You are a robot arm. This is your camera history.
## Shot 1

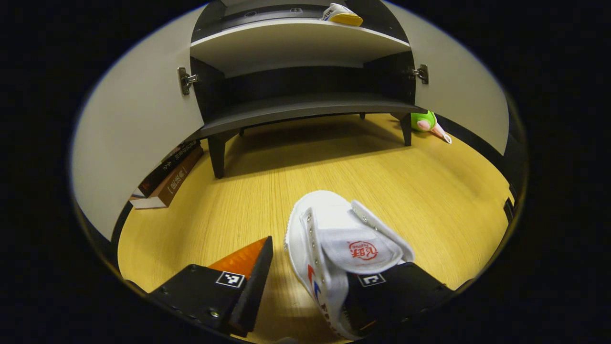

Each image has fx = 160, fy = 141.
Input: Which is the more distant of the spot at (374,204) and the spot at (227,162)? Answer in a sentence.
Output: Seen from the camera, of the spot at (374,204) and the spot at (227,162) the further one is the spot at (227,162).
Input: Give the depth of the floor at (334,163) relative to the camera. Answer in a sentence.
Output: The distance between the lens and the floor at (334,163) is 28.8 cm.
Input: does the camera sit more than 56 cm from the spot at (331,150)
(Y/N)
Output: N
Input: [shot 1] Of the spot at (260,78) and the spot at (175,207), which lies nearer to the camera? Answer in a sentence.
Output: Of the spot at (260,78) and the spot at (175,207), the shallower in depth is the spot at (175,207).
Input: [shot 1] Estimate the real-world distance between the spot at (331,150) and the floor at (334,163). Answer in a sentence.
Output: Measured point to point, the spot at (331,150) and the floor at (334,163) are 5.2 cm apart.
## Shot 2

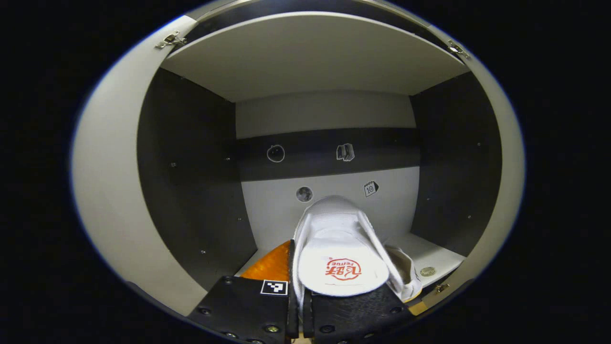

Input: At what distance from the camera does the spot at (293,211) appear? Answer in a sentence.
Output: The spot at (293,211) is at a depth of 35.9 cm.
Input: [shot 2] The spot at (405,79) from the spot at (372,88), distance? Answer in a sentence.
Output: The distance of the spot at (405,79) from the spot at (372,88) is about 9.3 cm.
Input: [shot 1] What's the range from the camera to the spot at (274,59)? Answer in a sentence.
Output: Measured from the camera, the spot at (274,59) is 30.6 cm away.
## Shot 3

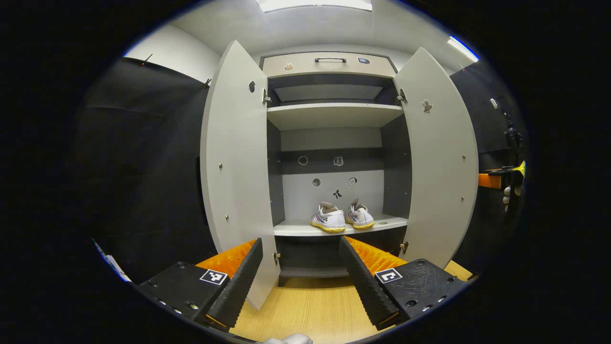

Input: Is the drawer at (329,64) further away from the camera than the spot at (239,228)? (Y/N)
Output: Y
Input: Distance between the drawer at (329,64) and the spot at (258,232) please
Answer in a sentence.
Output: The distance of the drawer at (329,64) from the spot at (258,232) is about 61.6 cm.
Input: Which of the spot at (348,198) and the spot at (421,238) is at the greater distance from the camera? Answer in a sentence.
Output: Of the pair the spot at (348,198) and the spot at (421,238), the one farther out is the spot at (348,198).
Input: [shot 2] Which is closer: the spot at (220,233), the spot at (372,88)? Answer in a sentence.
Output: Of the two, the spot at (220,233) and the spot at (372,88), the one nearest the camera is the spot at (220,233).
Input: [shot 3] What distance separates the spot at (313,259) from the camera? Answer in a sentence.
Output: Looking through the camera, the spot at (313,259) is about 53.4 cm away.
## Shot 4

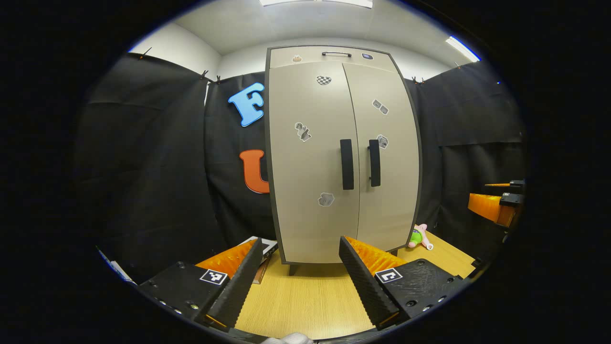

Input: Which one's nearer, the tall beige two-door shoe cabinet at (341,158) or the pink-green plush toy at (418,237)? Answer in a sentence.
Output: Between the tall beige two-door shoe cabinet at (341,158) and the pink-green plush toy at (418,237), the lens is nearest to the tall beige two-door shoe cabinet.
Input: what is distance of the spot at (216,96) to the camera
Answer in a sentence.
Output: Seen from the camera, the spot at (216,96) lies at a depth of 78.4 cm.
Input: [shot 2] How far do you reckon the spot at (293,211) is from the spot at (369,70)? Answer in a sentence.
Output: From the spot at (293,211) to the spot at (369,70) it is 38.8 cm.
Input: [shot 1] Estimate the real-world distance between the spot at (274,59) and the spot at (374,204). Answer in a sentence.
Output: The Euclidean distance from the spot at (274,59) to the spot at (374,204) measures 46.3 cm.
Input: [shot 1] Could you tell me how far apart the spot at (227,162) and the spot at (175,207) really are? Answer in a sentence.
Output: The actual distance between the spot at (227,162) and the spot at (175,207) is close to 17.0 cm.
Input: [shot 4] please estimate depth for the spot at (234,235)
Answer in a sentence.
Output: The spot at (234,235) has a depth from the camera of 93.4 cm.
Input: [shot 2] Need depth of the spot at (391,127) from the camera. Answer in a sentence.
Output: The distance between the lens and the spot at (391,127) is 32.8 cm.
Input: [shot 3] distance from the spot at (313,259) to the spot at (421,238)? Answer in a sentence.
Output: The direct distance between the spot at (313,259) and the spot at (421,238) works out to 42.0 cm.
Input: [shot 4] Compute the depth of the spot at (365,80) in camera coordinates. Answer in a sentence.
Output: The z-distance from the camera to the spot at (365,80) is 36.6 cm.
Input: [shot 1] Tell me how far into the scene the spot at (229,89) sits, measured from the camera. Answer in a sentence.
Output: The z-distance from the camera to the spot at (229,89) is 34.7 cm.
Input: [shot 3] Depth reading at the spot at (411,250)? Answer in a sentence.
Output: The spot at (411,250) lies at roughly 32.7 cm from the camera.
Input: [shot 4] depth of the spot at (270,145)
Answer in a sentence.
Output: From where the picture was taken, the spot at (270,145) is about 42.0 cm away.
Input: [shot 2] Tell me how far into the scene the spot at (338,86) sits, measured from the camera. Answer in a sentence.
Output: The z-distance from the camera to the spot at (338,86) is 29.7 cm.
